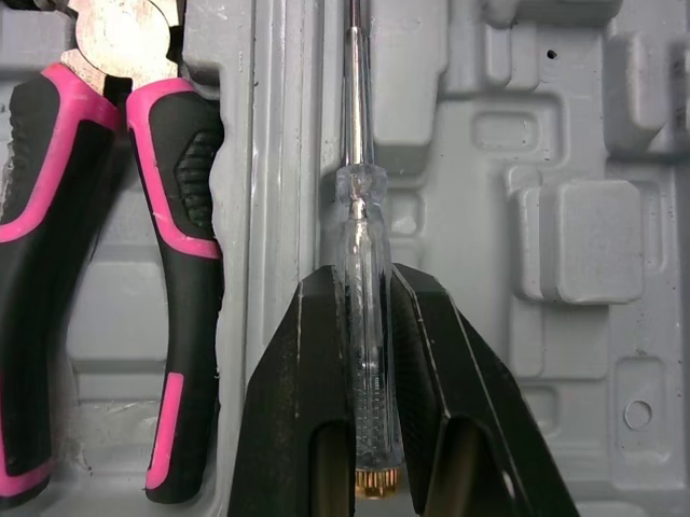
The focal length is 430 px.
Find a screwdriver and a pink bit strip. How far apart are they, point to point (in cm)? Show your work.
Screwdriver: pixel (362, 266), depth ≈ 9.9 cm
Pink bit strip: pixel (140, 102), depth ≈ 10.3 cm
Offset across the image ≈ 6.7 cm
Depth offset = 10.3 − 9.9 = 0.4 cm
Total distance = √(offset across the image² + depth offset²) = √(6.7² + 0.4²) = 6.7 cm
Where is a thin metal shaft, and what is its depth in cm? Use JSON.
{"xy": [358, 83], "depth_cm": 10.7}
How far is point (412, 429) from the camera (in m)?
0.072
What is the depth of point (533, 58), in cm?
11.6
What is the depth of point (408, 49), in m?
0.109
